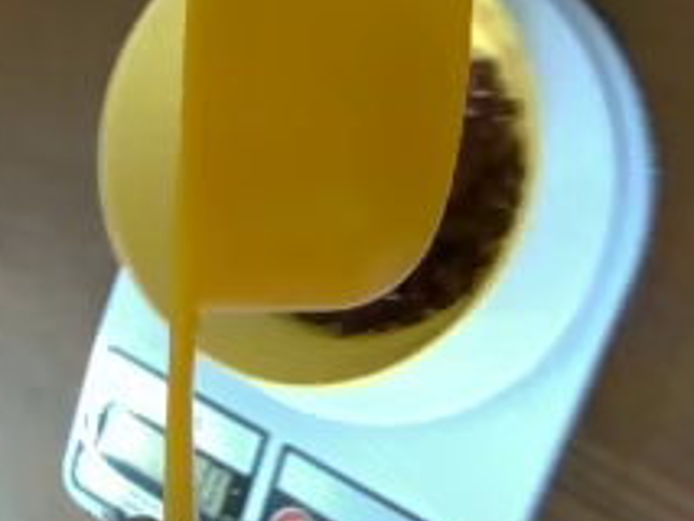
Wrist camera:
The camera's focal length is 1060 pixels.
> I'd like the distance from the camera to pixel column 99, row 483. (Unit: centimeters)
37.0 centimetres
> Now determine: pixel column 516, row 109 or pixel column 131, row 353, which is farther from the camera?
Pixel column 131, row 353
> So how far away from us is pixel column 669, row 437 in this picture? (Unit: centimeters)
31.4 centimetres
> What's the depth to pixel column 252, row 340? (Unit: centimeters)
28.3 centimetres
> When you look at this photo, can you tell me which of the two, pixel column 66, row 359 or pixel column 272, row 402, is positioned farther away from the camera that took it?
Pixel column 66, row 359
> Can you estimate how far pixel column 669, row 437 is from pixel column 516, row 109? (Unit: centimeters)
10.8 centimetres
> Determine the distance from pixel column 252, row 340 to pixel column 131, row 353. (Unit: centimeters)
8.9 centimetres
